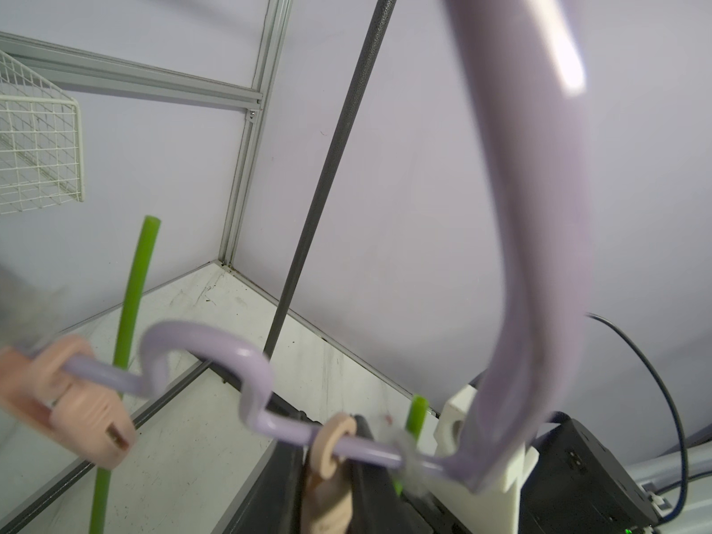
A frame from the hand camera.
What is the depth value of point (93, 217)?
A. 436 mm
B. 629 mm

A

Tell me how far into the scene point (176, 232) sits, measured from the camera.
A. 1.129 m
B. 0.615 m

B

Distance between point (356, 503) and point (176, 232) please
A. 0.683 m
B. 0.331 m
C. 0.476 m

A

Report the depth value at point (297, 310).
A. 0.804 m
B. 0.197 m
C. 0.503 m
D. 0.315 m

A

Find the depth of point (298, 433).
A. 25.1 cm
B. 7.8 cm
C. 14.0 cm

B

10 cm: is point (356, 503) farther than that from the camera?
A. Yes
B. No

B

